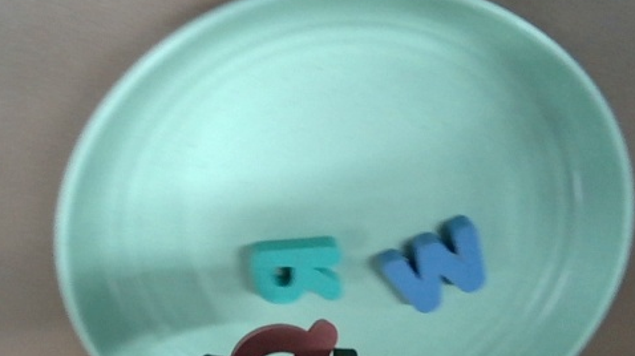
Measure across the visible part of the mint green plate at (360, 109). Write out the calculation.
True size ~ 18.8 cm
Edges: (69, 164), (631, 232)
Apparent size = sqrt((631 - 69)**2 + (232 - 164)**2) = 566 px
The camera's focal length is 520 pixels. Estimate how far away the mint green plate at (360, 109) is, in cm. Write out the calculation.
Distance = focal length * true size / apparent size = 520 * 18.8 / 566 = 17.3 cm
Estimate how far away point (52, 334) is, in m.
0.22
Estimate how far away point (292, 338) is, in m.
0.15
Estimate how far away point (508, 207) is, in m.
0.20
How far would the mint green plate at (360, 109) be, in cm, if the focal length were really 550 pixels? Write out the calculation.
Distance = focal length * true size / apparent size = 550 * 18.8 / 566 = 18.3 cm
